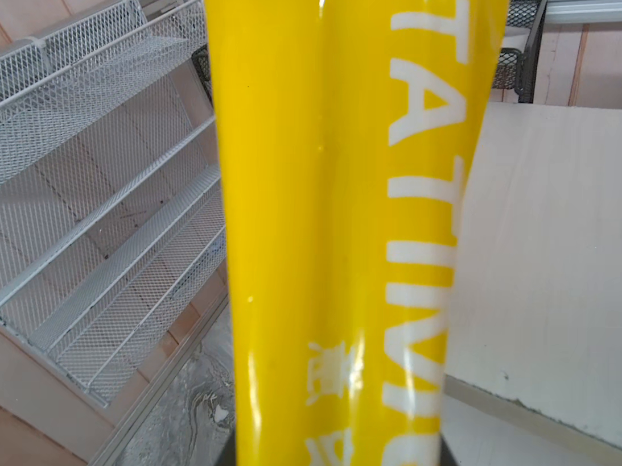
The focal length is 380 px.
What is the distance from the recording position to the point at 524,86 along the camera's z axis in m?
0.259

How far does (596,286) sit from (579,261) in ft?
0.044

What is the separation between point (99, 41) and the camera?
1.430 ft

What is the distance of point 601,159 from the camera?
202mm

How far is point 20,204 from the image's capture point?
446 millimetres

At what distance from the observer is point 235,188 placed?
2.79 inches

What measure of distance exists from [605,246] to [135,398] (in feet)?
2.153

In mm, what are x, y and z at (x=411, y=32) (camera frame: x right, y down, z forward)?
(18, -34, 65)

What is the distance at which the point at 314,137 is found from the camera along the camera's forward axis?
0.226 feet

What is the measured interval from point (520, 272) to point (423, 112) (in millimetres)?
133

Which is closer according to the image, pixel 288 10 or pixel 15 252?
pixel 288 10

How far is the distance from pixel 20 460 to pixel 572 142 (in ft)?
2.188

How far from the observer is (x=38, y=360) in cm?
50.3

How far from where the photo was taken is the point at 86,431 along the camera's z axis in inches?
22.92

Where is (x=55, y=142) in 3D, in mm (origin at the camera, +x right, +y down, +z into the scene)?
(-230, -78, 350)

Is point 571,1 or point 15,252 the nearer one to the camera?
point 571,1

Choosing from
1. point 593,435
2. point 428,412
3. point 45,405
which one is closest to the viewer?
point 428,412

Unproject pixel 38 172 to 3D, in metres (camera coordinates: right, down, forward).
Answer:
(-0.314, -0.067, 0.453)

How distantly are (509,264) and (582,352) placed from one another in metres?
0.044

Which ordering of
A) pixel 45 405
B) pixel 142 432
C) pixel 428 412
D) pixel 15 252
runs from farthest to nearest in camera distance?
pixel 142 432 > pixel 45 405 > pixel 15 252 > pixel 428 412

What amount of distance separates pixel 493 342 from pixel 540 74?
1.145 feet

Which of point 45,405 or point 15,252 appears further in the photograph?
point 45,405

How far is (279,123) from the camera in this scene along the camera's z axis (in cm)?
6.9
